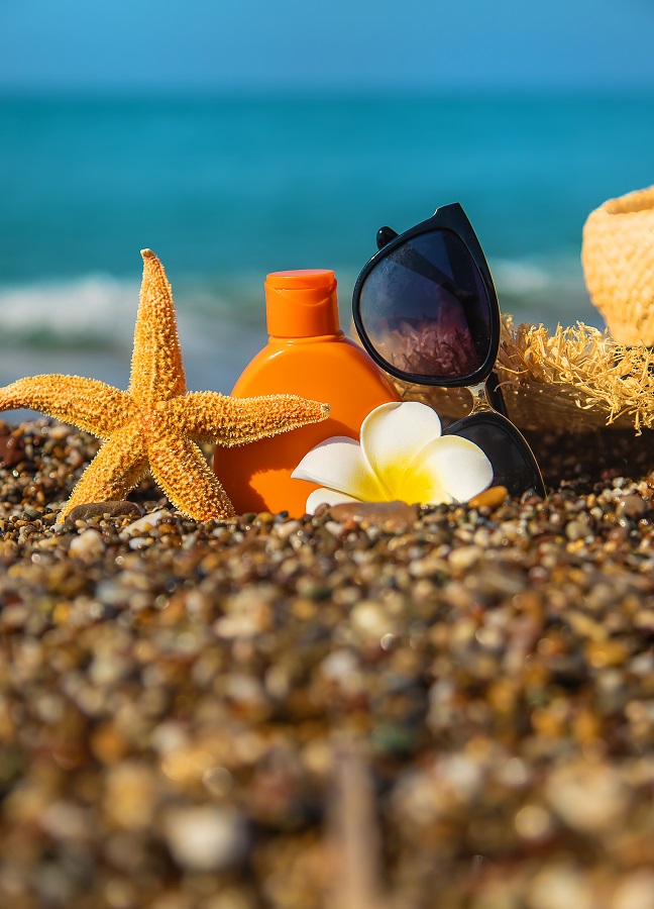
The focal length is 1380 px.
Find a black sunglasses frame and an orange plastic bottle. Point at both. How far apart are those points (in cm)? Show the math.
Black sunglasses frame: pixel (485, 368), depth ≈ 60.4 cm
Orange plastic bottle: pixel (307, 376), depth ≈ 60.3 cm
Difference in the image plane ≈ 7.8 cm
Depth difference = 60.4 - 60.3 = 0.1 cm
Straight-line distance = √(difference in the image plane² + depth difference²) = √(7.8² + 0.1²) = 7.8 cm
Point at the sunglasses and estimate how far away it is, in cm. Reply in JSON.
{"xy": [443, 330], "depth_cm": 60.2}
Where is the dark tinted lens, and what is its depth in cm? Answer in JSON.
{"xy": [428, 308], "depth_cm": 60.1}
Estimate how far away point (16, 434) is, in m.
0.692
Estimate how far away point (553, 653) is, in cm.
41.2
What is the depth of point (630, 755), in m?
0.389
